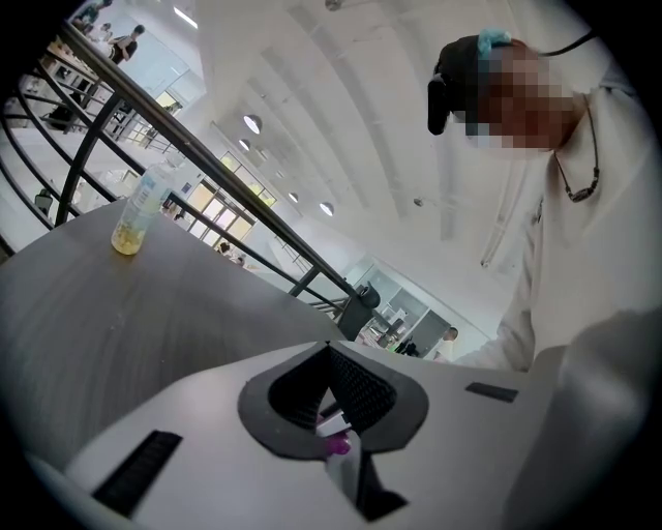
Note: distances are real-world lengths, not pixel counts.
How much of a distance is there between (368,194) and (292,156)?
343.8 cm

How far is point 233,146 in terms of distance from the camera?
17.185 feet

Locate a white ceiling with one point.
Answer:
[340, 93]

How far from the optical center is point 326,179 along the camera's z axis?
5.453 m

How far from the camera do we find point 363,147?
127.49 inches

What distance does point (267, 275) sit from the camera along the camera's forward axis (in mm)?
2751

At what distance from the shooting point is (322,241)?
6.136 metres

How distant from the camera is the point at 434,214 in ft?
10.771

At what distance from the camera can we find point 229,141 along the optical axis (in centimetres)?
498.5

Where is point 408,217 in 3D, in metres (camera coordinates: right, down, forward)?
(2.369, -1.354, 4.264)

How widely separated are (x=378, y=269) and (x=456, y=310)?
3.425 metres

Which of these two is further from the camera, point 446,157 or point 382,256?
point 382,256

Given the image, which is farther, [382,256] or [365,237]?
[365,237]

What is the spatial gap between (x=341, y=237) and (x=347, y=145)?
3088 mm

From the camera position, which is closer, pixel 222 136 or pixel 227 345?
pixel 227 345

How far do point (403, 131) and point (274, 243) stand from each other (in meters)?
6.830

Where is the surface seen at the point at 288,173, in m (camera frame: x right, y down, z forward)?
(-1.827, -4.062, 6.364)

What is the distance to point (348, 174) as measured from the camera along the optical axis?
4417mm
